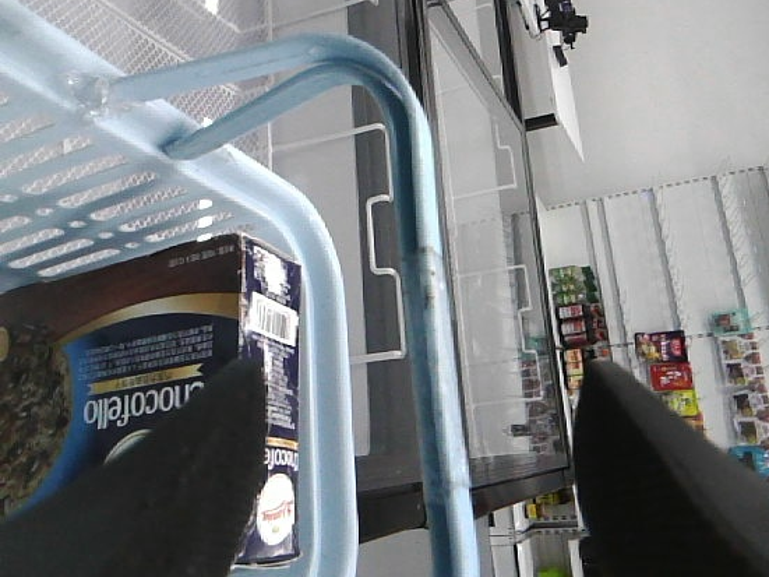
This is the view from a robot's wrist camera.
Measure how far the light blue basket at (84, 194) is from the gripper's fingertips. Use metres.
0.215 m
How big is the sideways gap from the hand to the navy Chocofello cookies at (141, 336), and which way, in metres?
left by 0.113 m
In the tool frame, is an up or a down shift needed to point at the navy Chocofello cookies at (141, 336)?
down
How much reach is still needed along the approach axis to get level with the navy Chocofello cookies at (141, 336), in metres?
0.144 m
